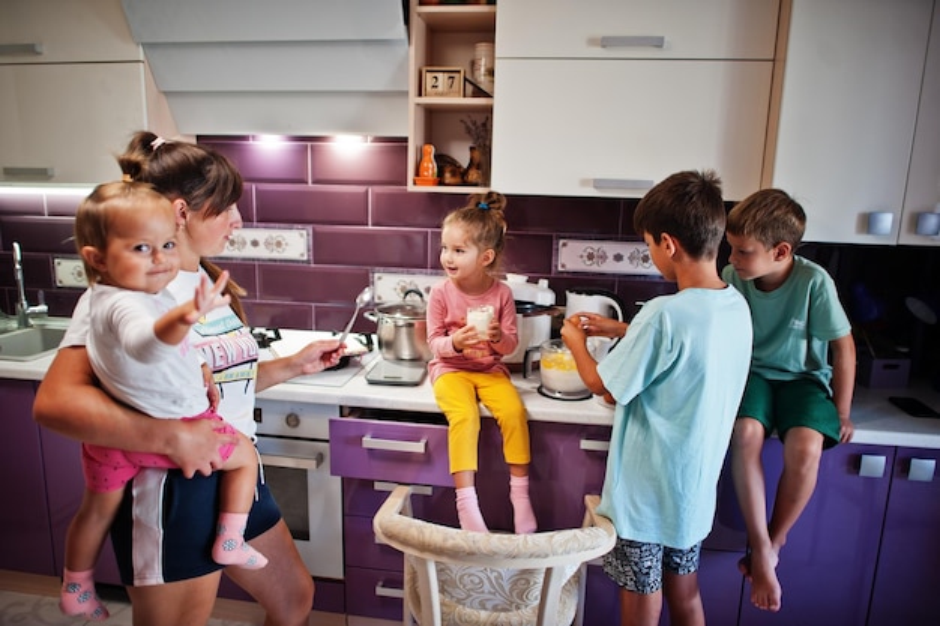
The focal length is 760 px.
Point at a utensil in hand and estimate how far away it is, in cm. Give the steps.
Pixel: (359, 303)
Opposite edges: (340, 344), (370, 287)
Apparent size = √((370 - 340)² + (344 - 287)²) = 64 px
Actual size ≈ 18.3 cm
Depth = focal length × actual size / apparent size = 760 × 18.3 / 64 = 217.3 cm
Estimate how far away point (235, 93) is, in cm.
225.3
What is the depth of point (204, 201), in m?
1.44
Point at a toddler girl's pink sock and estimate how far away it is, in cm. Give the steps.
Pixel: (235, 544)
Opposite edges: (219, 514), (248, 568)
Apparent size = √((248 - 219)² + (568 - 514)²) = 61 px
Actual size ≈ 11.6 cm
Depth = focal length × actual size / apparent size = 760 × 11.6 / 61 = 144.5 cm
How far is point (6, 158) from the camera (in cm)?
218.5
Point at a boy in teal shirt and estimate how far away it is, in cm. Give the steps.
Pixel: (786, 376)
Opposite edges: (777, 610), (786, 195)
Apparent size = √((786 - 777)² + (610 - 195)²) = 415 px
Actual size ≈ 99.0 cm
Depth = focal length × actual size / apparent size = 760 × 99.0 / 415 = 181.3 cm
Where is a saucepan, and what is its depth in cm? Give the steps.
Pixel: (403, 329)
Opposite edges: (404, 293), (406, 359)
Apparent size = √((406 - 404)² + (359 - 293)²) = 66 px
Actual size ≈ 18.6 cm
Depth = focal length × actual size / apparent size = 760 × 18.6 / 66 = 214.2 cm
